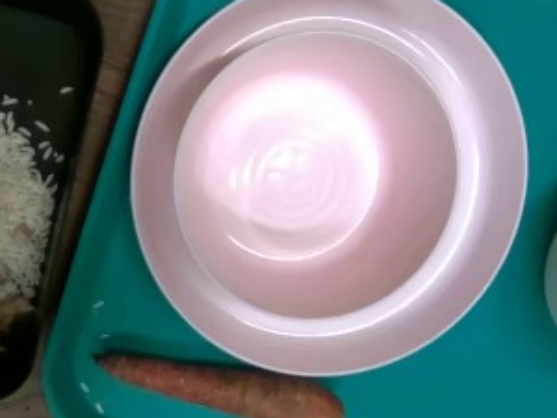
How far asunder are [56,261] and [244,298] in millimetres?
93

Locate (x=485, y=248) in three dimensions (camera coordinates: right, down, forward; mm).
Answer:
(99, 20, 318)

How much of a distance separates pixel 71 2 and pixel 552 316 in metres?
0.289

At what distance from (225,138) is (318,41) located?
0.059 metres

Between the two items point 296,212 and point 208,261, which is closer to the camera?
point 208,261

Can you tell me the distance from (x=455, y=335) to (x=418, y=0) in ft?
0.556

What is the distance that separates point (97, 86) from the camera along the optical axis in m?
0.279

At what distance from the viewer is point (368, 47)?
0.280 m

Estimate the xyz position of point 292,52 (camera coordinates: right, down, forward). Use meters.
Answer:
(0.005, -0.071, 0.285)

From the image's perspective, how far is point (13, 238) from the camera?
0.889 feet

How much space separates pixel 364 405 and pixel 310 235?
100mm

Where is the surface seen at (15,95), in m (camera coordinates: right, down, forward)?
(-0.123, -0.054, 0.270)

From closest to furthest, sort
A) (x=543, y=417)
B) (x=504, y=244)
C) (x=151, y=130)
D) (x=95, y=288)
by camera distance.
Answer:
(x=151, y=130)
(x=95, y=288)
(x=504, y=244)
(x=543, y=417)

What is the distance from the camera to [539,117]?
332 mm

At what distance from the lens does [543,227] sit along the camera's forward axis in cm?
34.0

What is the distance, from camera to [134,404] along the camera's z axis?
30.2 cm

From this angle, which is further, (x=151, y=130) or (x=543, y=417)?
(x=543, y=417)

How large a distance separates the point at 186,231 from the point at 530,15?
19.9cm

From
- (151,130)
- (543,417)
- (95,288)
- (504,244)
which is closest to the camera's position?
(151,130)

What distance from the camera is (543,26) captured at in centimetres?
32.7

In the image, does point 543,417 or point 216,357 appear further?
point 543,417

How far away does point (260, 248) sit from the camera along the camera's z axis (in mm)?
299

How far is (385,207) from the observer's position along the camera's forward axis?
0.306 m
